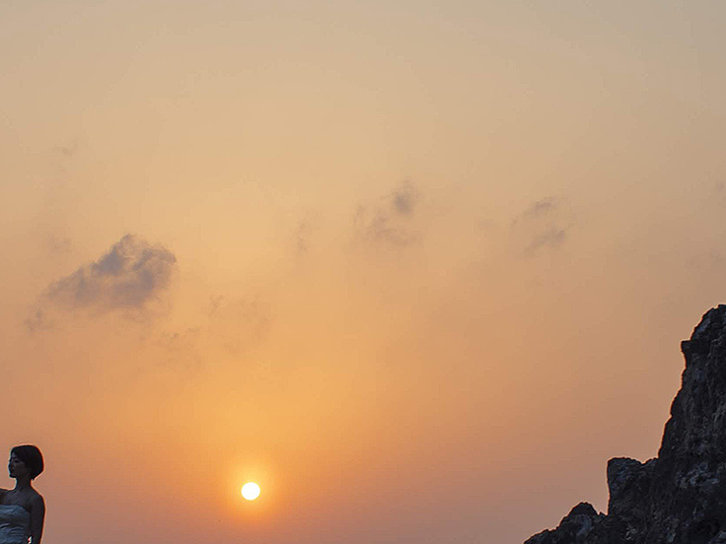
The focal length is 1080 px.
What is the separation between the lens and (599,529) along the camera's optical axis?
523 inches

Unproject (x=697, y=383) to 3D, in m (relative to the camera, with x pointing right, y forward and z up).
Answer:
(3.10, 10.57, -1.03)

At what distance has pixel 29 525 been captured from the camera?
12349 millimetres

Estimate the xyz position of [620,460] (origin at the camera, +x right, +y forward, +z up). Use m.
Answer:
(2.93, 12.93, -2.16)

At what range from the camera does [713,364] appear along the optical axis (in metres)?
10.4

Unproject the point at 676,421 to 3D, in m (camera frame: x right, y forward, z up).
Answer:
(3.02, 11.01, -1.44)

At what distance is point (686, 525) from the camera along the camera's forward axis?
9122 millimetres

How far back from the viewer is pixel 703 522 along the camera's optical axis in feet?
29.5

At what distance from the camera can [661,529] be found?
9488mm

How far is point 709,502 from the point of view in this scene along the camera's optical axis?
9.07 metres

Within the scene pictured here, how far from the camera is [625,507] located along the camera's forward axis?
12.1m

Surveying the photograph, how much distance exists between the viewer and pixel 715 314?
10.9m
